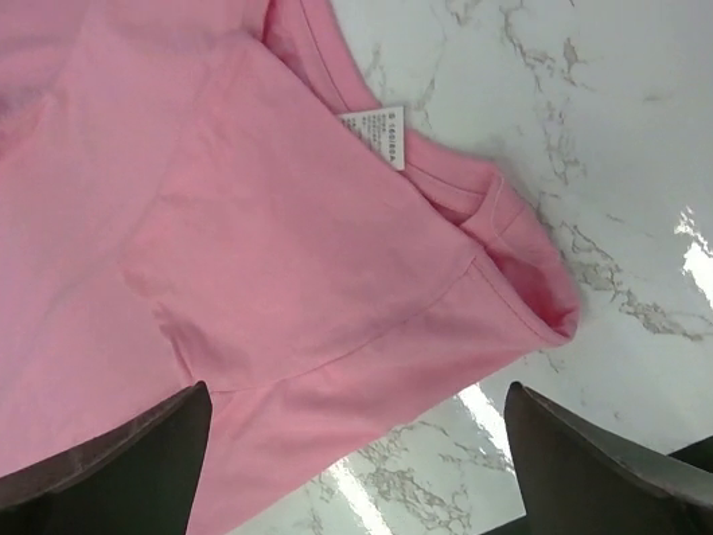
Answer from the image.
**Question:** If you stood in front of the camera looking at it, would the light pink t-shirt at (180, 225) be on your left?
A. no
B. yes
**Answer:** A.

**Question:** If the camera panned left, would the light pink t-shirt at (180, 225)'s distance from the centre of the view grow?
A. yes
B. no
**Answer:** B.

